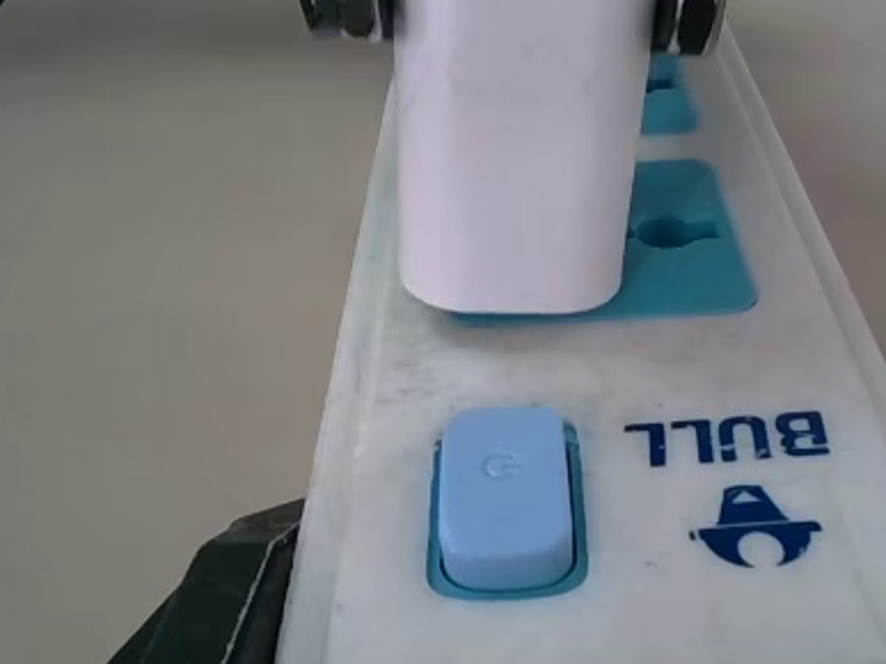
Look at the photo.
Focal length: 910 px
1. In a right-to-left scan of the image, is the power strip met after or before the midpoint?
before
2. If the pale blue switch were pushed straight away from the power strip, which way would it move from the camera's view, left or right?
left
